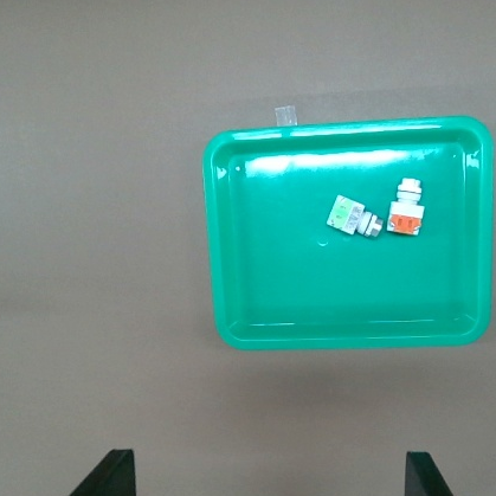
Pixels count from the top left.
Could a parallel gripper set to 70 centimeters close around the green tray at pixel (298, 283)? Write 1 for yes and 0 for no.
1

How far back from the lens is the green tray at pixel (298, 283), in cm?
57.8 centimeters

